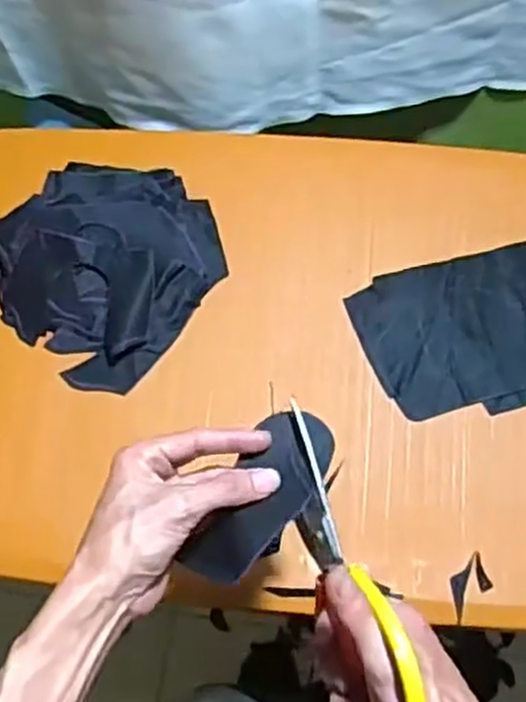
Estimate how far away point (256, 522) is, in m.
0.49
